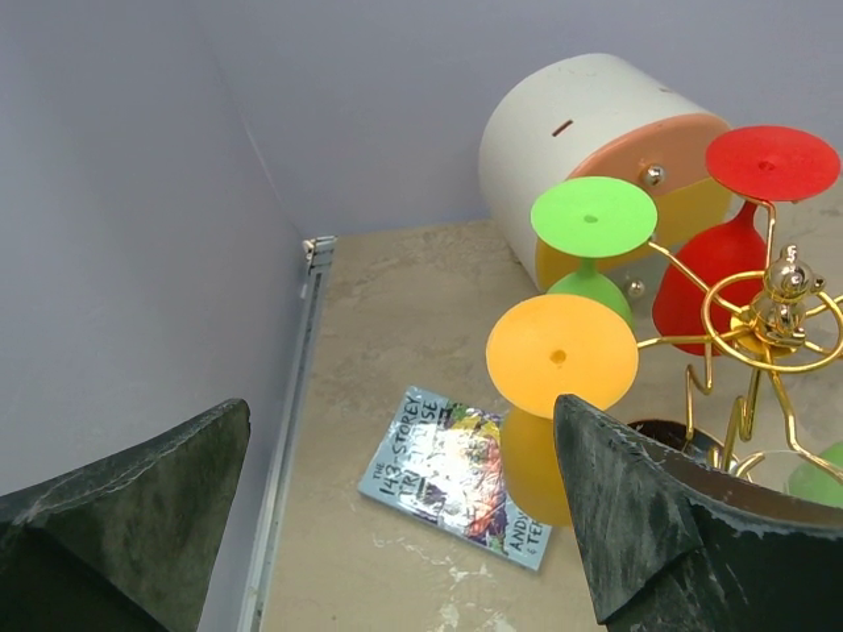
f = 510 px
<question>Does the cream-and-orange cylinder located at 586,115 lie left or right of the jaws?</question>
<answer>right</answer>
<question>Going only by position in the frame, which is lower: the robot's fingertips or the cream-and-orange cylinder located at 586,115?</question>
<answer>the robot's fingertips</answer>
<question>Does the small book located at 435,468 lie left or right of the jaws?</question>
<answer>right</answer>
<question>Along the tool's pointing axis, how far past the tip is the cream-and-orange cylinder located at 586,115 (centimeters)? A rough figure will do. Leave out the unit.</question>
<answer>39</answer>
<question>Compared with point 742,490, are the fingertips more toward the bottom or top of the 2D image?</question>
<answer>top</answer>
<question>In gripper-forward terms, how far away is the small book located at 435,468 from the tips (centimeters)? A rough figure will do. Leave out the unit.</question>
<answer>17</answer>
